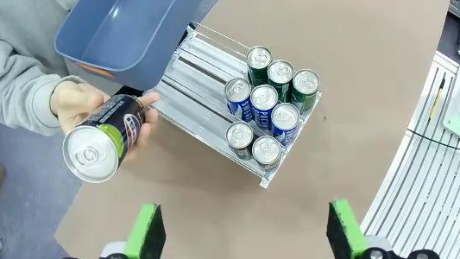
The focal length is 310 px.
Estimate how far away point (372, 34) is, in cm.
76.1
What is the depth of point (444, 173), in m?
0.748
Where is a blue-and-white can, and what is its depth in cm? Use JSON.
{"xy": [238, 87], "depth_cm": 58.4}
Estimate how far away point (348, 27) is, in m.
0.772
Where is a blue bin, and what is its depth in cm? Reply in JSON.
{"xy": [122, 30], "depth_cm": 57.4}
